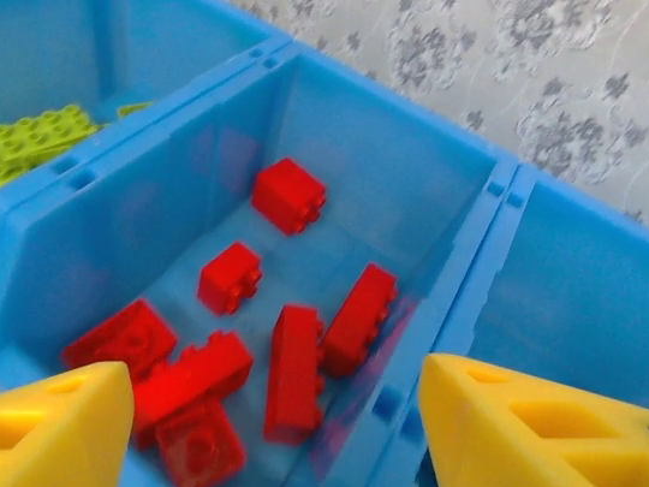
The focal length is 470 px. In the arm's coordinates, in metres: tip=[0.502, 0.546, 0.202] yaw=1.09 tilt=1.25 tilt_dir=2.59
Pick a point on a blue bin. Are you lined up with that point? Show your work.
Blue bin: pixel (138, 207)
Where the gripper would land if lowered vertically: (236, 468)
Gap right in the picture ≈ -0.050 m
Gap up in the picture ≈ 0.120 m
Picture right, in the arm's axes = (cos(yaw), sin(yaw)) = (cos(1.09), sin(1.09)) = (0.462, 0.887)
Picture up, in the arm's axes = (-sin(yaw), cos(yaw)) = (-0.887, 0.462)
Move = gap right × picture right + gap up × picture up = -0.050 × (0.462, 0.887) + 0.120 × (-0.887, 0.462) = (-0.130, 0.011) m
New position = tip + move = (0.502, 0.546) + (-0.130, 0.011) = (0.372, 0.557) m
Distance to move = √((-0.130)² + 0.011²) = 0.130 m
Lined up (within 0.02 m)? 0.130 ≥ 0.02, so no
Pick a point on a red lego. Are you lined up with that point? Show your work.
Red lego: pixel (287, 195)
Where the gripper would land if lowered vertically: (236, 468)
Gap right in the picture ≈ 0.035 m
Gap up in the picture ≈ 0.188 m
Picture right, in the arm's axes = (cos(yaw), sin(yaw)) = (cos(1.09), sin(1.09)) = (0.462, 0.887)
Picture up, in the arm's axes = (-sin(yaw), cos(yaw)) = (-0.887, 0.462)
Move = gap right × picture right + gap up × picture up = 0.035 × (0.462, 0.887) + 0.188 × (-0.887, 0.462) = (-0.151, 0.118) m
New position = tip + move = (0.502, 0.546) + (-0.151, 0.118) = (0.351, 0.664) m
Distance to move = √((-0.151)² + 0.118²) = 0.192 m
Lined up (within 0.02 m)? 0.192 ≥ 0.02, so no
